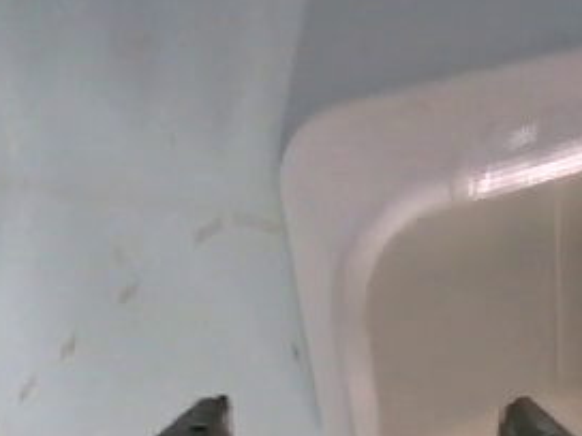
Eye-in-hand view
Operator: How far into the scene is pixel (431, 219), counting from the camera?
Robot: Looks like 19.6 centimeters.
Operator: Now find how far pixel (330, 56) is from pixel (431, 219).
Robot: 4.2 centimeters or so.
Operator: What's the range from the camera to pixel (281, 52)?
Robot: I'd say 17.4 centimeters.
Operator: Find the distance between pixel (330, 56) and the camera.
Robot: 17.7 centimeters, roughly.
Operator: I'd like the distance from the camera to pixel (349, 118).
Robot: Around 17.8 centimeters.
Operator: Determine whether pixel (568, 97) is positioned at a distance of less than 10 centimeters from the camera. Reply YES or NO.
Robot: NO
